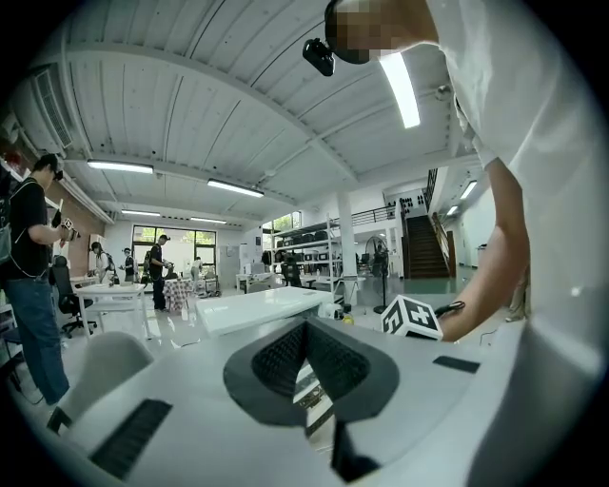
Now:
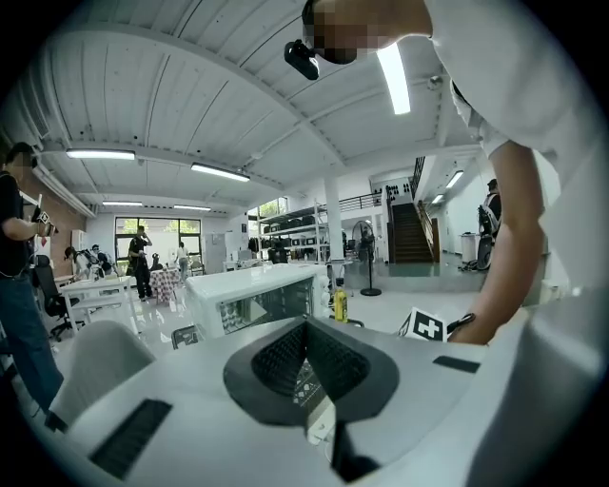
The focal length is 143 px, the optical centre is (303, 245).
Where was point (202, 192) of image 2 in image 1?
[218, 206]
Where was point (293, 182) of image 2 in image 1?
[306, 197]
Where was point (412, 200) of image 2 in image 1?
[426, 212]
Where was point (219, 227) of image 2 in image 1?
[234, 240]
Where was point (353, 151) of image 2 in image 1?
[365, 166]
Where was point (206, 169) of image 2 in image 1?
[222, 185]
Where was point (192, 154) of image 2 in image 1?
[208, 170]
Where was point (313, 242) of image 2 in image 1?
[326, 257]
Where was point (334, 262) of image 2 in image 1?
[346, 279]
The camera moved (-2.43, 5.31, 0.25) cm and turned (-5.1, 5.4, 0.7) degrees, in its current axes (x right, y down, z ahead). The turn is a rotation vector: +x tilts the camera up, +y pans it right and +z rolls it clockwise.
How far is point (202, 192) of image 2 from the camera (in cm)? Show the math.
Match in image 1: (218, 206)
Lens distortion: too large to triangulate
Depth by eye ~ 372.9 cm
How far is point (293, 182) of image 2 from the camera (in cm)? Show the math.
Match in image 1: (306, 197)
Lens distortion: small
Without the rotation = (306, 197) rotated by (5.1, -5.4, -0.7) degrees = (292, 182)
Disparity in x = 292 - 293 = -1 px, too small to triangulate
Depth by eye ~ 387.9 cm
